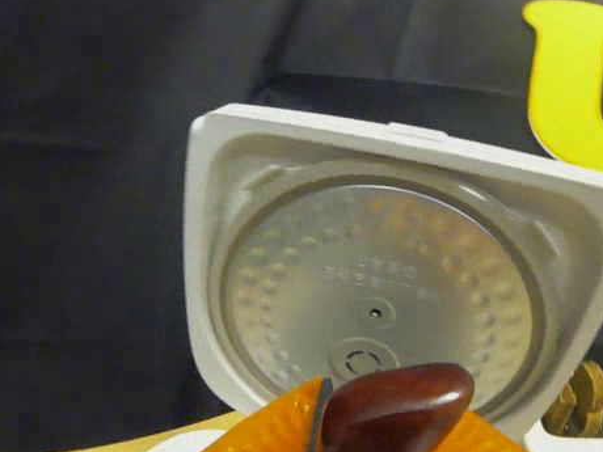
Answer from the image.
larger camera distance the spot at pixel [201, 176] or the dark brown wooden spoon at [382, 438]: spot at pixel [201, 176]
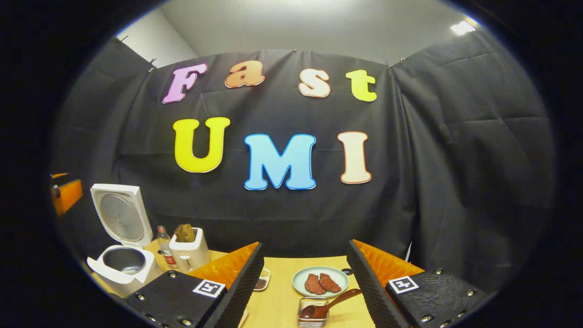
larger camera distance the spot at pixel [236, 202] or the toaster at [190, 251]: spot at pixel [236, 202]
